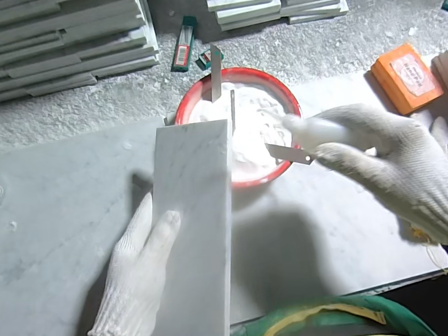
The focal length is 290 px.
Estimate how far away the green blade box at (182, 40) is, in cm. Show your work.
Endpoints: (190, 16), (179, 72)
Real span ≈ 9.5 cm
Apparent span = √((190 - 179)² + (72 - 16)²) = 57 px
Distance = focal length × real span / apparent span = 290 × 9.5 / 57 = 48.3 cm
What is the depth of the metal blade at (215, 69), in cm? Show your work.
Endpoints: (214, 45), (215, 101)
Real span ≈ 7.6 cm
Apparent span = √((215 - 214)² + (101 - 45)²) = 56 px
Distance = focal length × real span / apparent span = 290 × 7.6 / 56 = 39.4 cm
